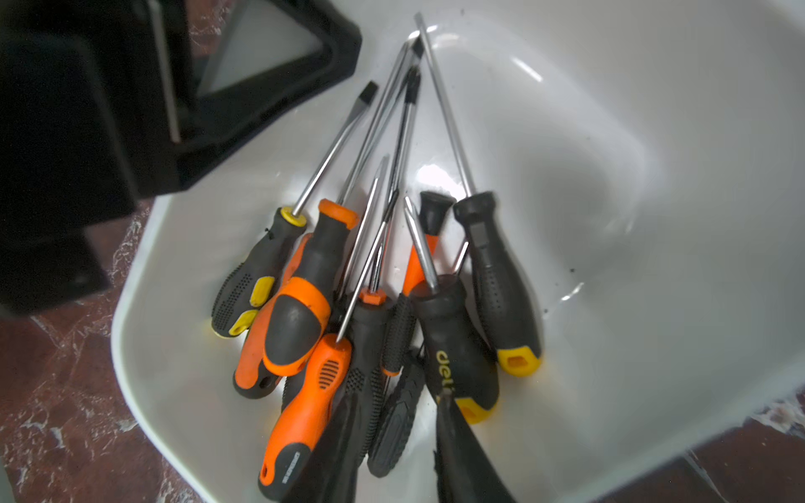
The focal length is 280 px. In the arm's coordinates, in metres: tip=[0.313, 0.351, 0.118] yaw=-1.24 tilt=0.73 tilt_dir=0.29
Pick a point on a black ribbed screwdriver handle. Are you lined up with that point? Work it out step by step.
Black ribbed screwdriver handle: at (397, 426)
Going straight down, the gripper lands at: (393, 379)
Error right in the image ≈ 0.003 m
Error up in the image ≈ -0.023 m
Image right, in the arm's axes = (cos(yaw), sin(yaw)) = (cos(-1.24), sin(-1.24)) = (0.325, -0.946)
Image up, in the arm's axes = (-sin(yaw), cos(yaw)) = (0.946, 0.325)
Move = error right * image right + error up * image up = 0.003 * (0.325, -0.946) + (-0.023) * (0.946, 0.325) = (-0.021, -0.010) m
Target = tip + move = (0.313, 0.351) + (-0.021, -0.010) = (0.292, 0.341) m
Length of the move = sqrt((-0.021)^2 + (-0.010)^2) = 0.023 m
Lined up (within 0.02 m)? 0.023 >= 0.02, so no
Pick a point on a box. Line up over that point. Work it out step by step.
Box: at (609, 218)
Going straight down, the gripper lands at: (393, 379)
Error right in the image ≈ 0.090 m
Error up in the image ≈ 0.067 m
Image right, in the arm's axes = (cos(yaw), sin(yaw)) = (cos(-1.24), sin(-1.24)) = (0.325, -0.946)
Image up, in the arm's axes = (-sin(yaw), cos(yaw)) = (0.946, 0.325)
Move = error right * image right + error up * image up = 0.090 * (0.325, -0.946) + 0.067 * (0.946, 0.325) = (0.093, -0.063) m
Target = tip + move = (0.313, 0.351) + (0.093, -0.063) = (0.406, 0.288) m
Length of the move = sqrt(0.093^2 + (-0.063)^2) = 0.112 m
Lined up before the move (within 0.02 m)? 0.112 >= 0.02, so no
